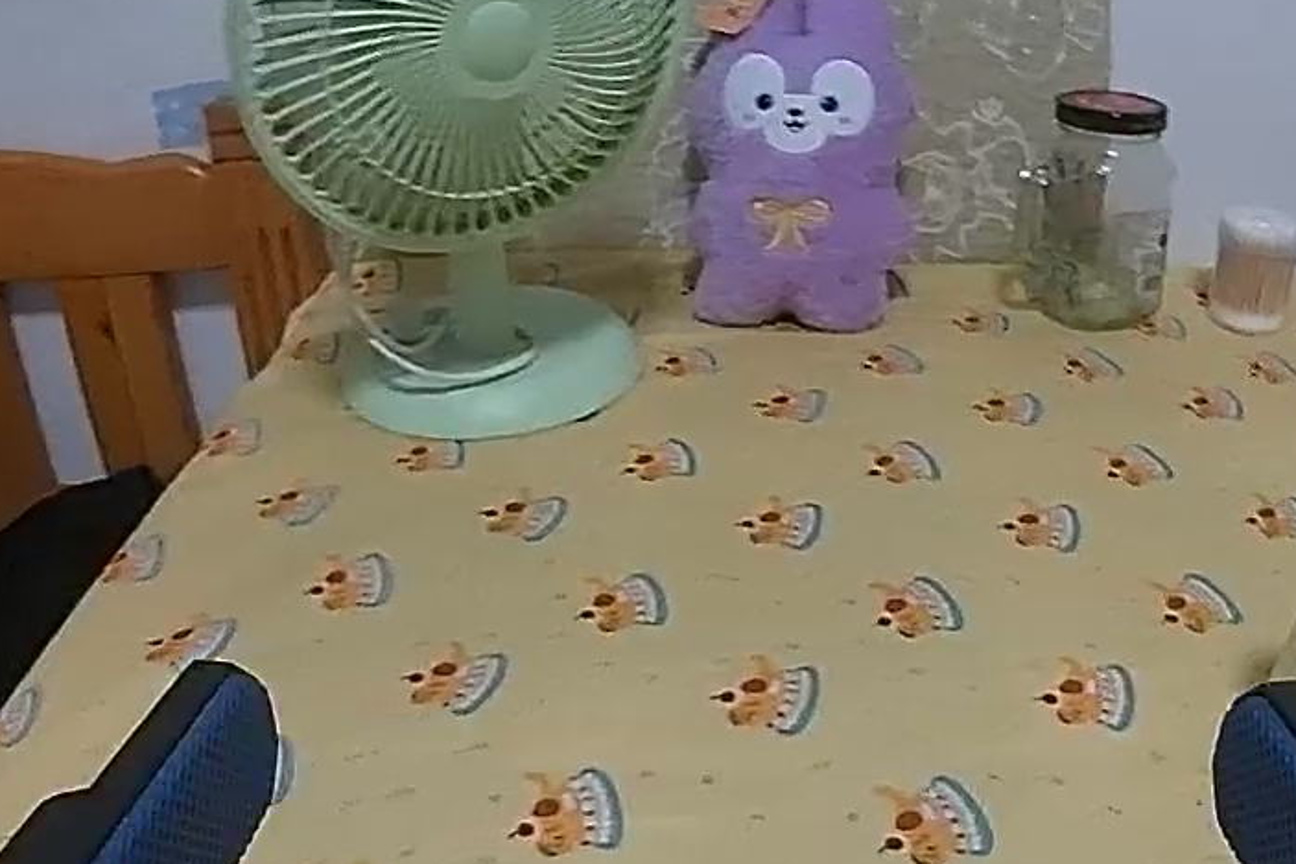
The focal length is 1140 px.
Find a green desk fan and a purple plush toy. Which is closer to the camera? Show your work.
Green desk fan: at (452, 21), depth ≈ 45.7 cm
Purple plush toy: at (801, 104), depth ≈ 68.2 cm
Depths: 45.7 < 68.2
Closer: green desk fan
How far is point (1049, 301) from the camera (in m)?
0.719
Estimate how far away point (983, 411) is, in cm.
60.1
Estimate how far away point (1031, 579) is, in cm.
46.3
